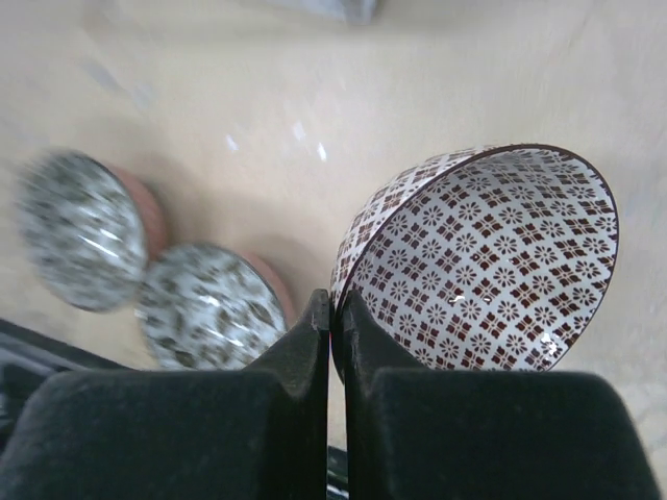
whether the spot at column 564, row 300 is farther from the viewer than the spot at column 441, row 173 Yes.
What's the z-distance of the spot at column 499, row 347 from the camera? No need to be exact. 0.18 metres, roughly.
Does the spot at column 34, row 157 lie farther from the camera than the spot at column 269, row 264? Yes.
